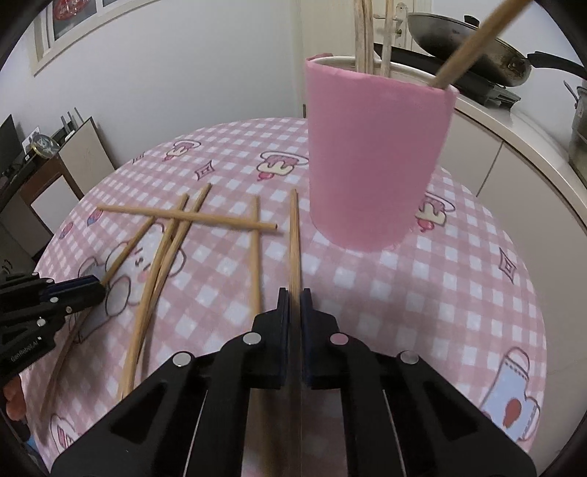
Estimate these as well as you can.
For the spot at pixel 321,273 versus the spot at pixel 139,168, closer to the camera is the spot at pixel 321,273.
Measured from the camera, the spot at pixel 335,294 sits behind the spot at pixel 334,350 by 2.1 inches.
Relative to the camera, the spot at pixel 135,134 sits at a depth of 42.3 inches.
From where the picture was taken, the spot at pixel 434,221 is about 6.2 inches away.
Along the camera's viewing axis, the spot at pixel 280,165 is 8.3 inches out.
